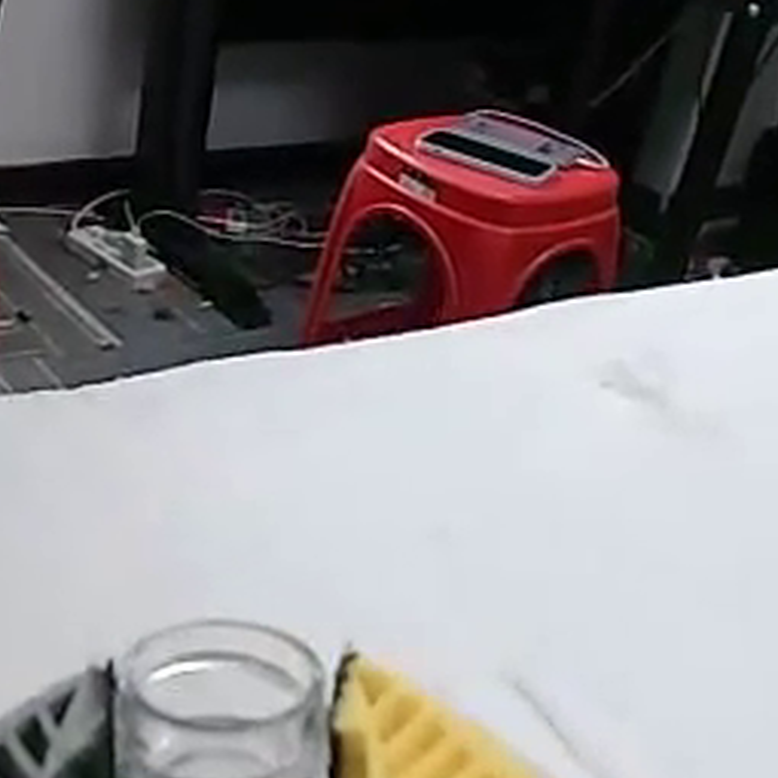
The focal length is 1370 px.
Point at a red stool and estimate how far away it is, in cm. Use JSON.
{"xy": [511, 236], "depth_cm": 141.7}
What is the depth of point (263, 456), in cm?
37.0
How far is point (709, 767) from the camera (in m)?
0.296
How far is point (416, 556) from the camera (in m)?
0.344
